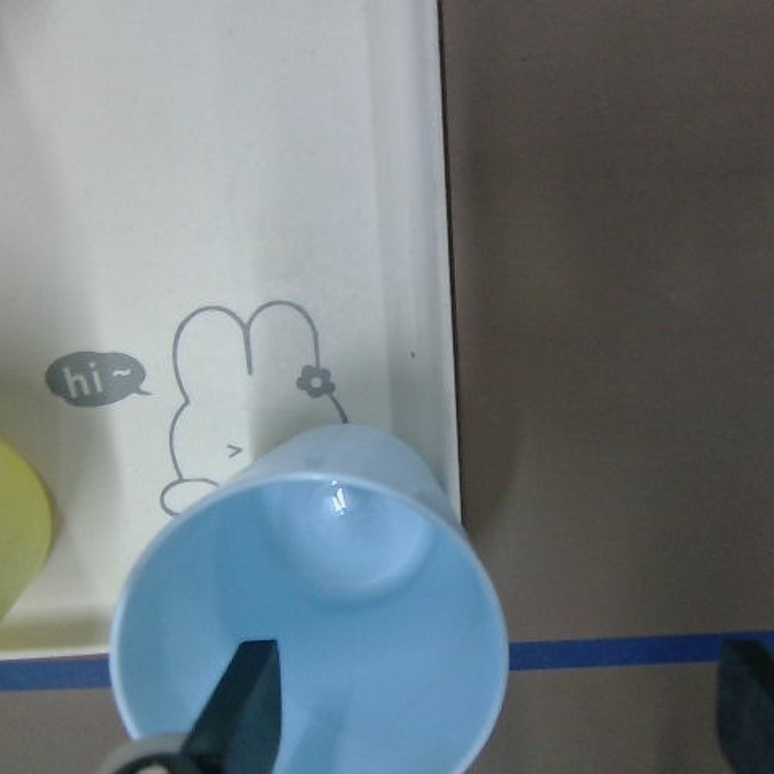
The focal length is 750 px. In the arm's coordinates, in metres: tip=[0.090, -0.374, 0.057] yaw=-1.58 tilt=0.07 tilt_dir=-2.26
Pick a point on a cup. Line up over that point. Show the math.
Cup: pixel (308, 631)
Spot straight below the gripper: (507, 658)
Error right in the picture ≈ -0.050 m
Error up in the picture ≈ -0.015 m (measured in the arm's xy plane; from this camera angle, the point appears above the landing spot)
Picture right, in the arm's axes = (cos(yaw), sin(yaw)) = (cos(-1.58), sin(-1.58)) = (-0.009, -1.000)
Picture up, in the arm's axes = (-sin(yaw), cos(yaw)) = (1.000, -0.009)
Move = error right · picture right + error up · picture up = -0.050 · (-0.009, -1.000) + (-0.015) · (1.000, -0.009) = (-0.015, 0.050) m
Target = tip + move = (0.090, -0.374) + (-0.015, 0.050) = (0.075, -0.324) m
Distance to move = √((-0.015)² + 0.050²) = 0.052 m
Already lined up (within 0.02 m)? 0.052 ≥ 0.02, so no
